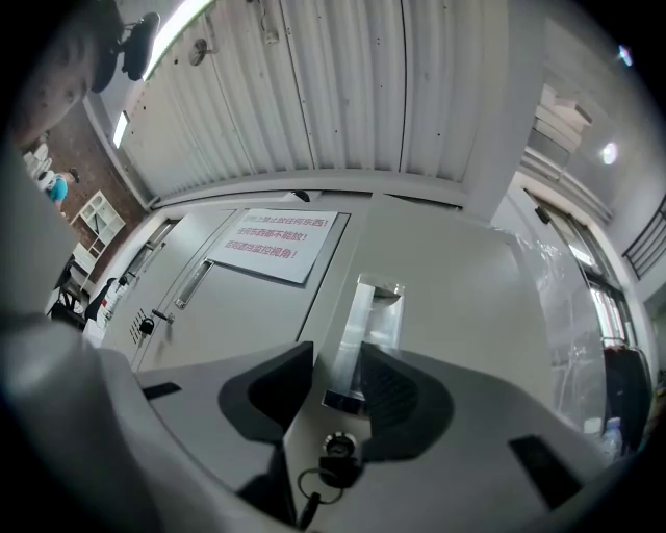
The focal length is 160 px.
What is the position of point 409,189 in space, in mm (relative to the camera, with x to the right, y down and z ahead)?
(536, -552, 1016)

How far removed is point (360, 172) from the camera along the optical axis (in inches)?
45.39

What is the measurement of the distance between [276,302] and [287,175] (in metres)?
1.466

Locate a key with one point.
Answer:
[339,470]

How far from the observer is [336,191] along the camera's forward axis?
124.3 centimetres

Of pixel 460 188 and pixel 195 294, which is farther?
pixel 460 188

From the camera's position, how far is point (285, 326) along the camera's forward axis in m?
0.166

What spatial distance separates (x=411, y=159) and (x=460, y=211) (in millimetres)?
537

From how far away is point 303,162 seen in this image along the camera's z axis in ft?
4.205

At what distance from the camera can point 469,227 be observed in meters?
0.227

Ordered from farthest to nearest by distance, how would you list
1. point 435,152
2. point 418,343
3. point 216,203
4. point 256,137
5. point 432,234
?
point 216,203 → point 256,137 → point 435,152 → point 432,234 → point 418,343

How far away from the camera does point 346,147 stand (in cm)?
108.0

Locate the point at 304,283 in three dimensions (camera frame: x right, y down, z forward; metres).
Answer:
(-0.040, 0.023, 0.197)

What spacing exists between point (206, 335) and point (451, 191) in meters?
1.402

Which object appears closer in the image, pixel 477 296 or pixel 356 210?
pixel 477 296

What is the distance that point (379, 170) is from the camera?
3.779 feet

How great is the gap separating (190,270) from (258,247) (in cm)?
15.7

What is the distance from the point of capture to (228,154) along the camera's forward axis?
4.364ft
